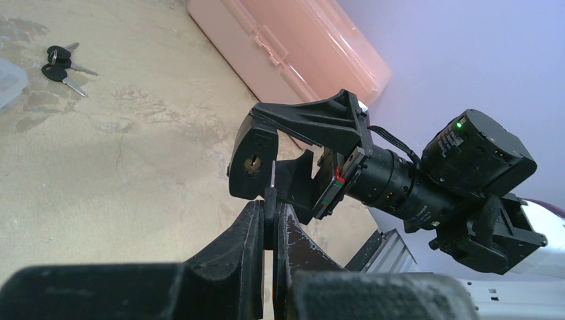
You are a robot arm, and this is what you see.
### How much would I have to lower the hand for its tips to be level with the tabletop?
approximately 9.6 inches

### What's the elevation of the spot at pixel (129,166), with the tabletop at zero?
approximately 0.0 inches

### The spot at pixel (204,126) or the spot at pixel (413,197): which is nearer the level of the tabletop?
the spot at pixel (204,126)

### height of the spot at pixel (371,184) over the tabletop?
approximately 9.3 inches

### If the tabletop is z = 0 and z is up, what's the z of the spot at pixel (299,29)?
approximately 6.8 inches

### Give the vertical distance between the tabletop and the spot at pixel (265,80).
approximately 2.2 inches

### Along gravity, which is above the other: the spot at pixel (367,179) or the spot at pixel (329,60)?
the spot at pixel (367,179)

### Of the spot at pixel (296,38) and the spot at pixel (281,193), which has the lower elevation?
the spot at pixel (296,38)

